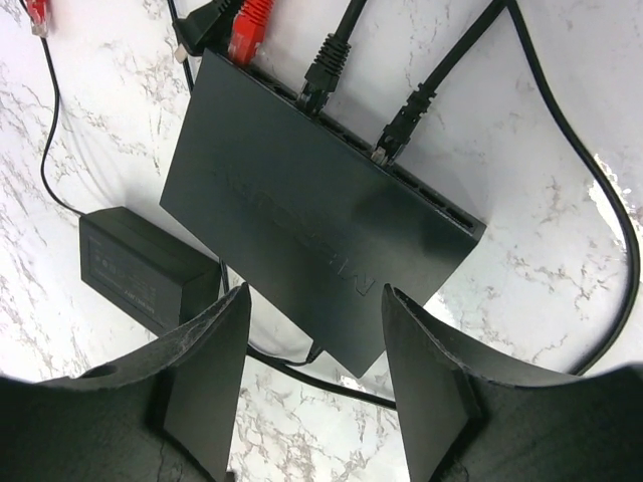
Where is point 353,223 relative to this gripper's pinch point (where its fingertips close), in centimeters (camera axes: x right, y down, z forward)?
(1.7, -2.9, 3.2)

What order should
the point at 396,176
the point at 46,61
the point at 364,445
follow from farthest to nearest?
the point at 46,61 → the point at 364,445 → the point at 396,176

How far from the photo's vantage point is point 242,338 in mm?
133

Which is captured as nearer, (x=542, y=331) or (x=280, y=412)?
(x=542, y=331)

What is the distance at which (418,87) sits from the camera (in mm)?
161

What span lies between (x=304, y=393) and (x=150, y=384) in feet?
0.718

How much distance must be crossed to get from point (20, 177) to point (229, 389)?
38.2cm

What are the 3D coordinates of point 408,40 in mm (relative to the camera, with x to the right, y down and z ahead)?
(39, -88, 170)

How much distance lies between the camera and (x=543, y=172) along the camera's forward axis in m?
0.159

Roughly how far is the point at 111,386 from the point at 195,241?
22.3 cm

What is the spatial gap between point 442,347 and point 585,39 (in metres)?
0.130

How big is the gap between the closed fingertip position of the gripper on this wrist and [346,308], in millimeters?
53

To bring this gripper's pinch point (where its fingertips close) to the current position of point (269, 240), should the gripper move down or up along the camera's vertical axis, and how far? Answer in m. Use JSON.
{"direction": "up", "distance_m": 0.022}

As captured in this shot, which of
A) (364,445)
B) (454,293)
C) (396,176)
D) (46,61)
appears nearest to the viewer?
(396,176)

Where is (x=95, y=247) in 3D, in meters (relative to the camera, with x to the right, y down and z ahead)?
(-0.158, 0.004, 0.275)

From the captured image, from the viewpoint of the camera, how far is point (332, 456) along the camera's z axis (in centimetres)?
27.3

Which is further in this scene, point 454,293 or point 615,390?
point 454,293

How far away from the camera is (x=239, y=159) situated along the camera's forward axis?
0.662 ft

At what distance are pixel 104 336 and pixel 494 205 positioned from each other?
0.375 meters

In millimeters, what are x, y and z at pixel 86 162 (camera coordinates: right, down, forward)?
(-187, -64, 313)

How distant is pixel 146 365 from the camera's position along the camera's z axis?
0.078 metres

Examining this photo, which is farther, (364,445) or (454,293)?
(364,445)

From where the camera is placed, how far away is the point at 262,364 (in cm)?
27.9

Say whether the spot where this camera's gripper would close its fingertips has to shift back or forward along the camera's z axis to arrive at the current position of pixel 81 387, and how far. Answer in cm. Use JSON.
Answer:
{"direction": "back", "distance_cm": 8.9}

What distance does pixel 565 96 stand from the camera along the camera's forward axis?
148 mm

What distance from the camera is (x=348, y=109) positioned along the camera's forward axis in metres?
0.192

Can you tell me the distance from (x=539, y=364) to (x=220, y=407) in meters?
0.153
